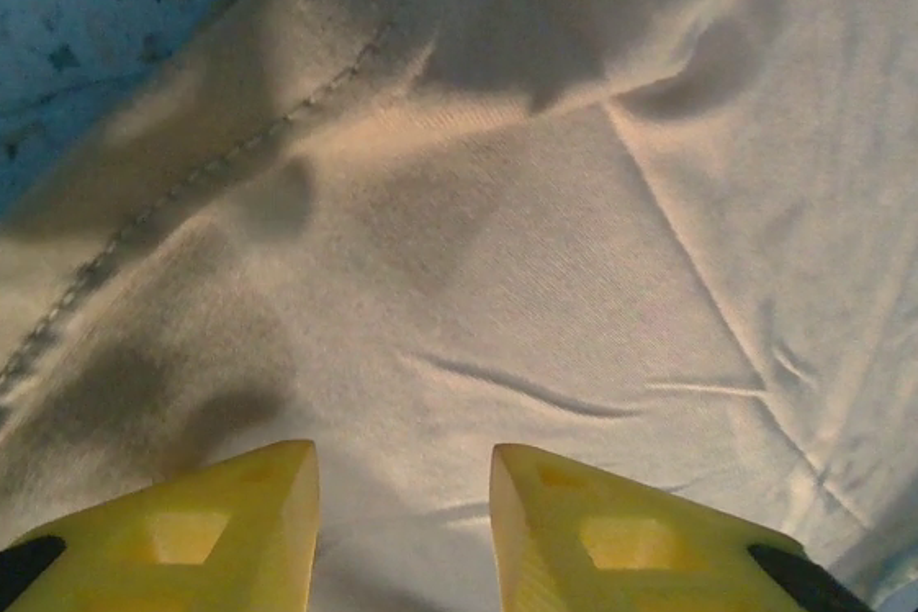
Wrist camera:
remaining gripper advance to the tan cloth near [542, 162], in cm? 3.0
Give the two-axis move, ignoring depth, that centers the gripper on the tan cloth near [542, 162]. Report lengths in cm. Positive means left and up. (-2.2, 3.8)
